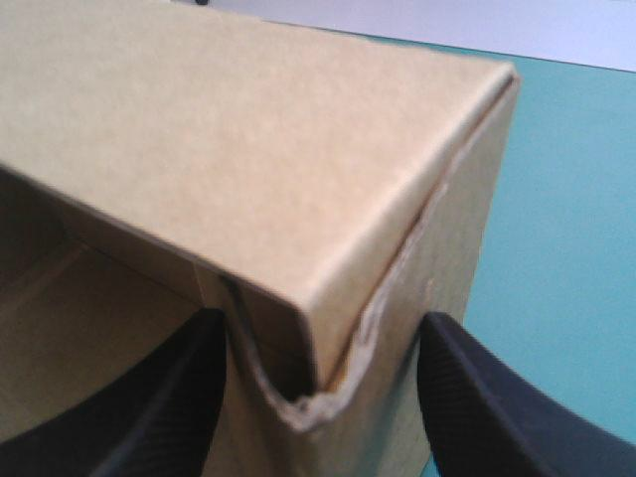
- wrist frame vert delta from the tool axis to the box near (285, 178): up by 4.9 centimetres
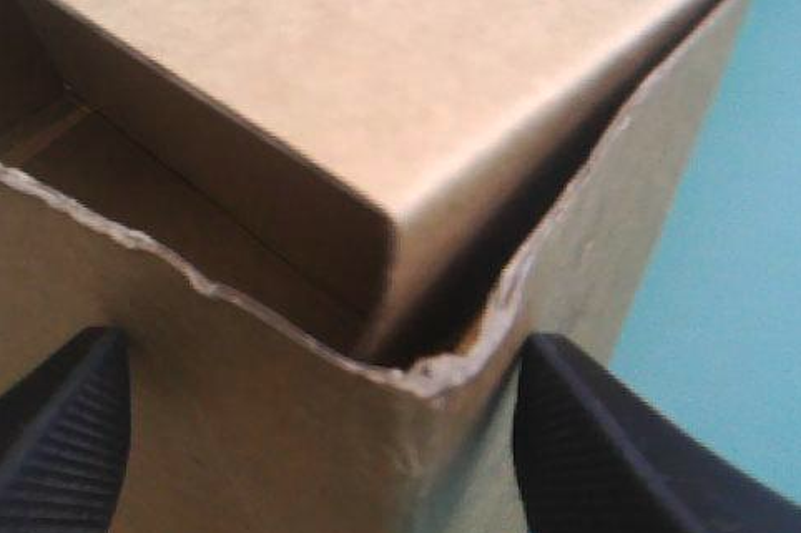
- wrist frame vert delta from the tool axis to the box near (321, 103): up by 4.2 centimetres
